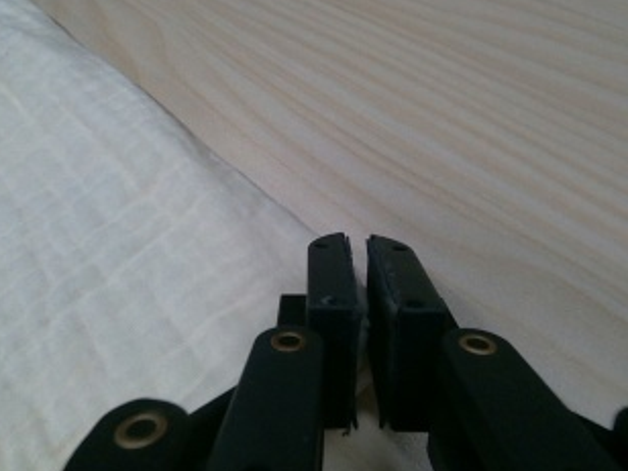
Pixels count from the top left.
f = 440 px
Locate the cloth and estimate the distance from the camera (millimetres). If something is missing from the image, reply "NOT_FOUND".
column 33, row 198, 138 mm

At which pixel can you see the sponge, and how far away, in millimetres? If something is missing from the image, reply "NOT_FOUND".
NOT_FOUND

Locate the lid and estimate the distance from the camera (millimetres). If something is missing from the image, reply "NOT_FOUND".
NOT_FOUND

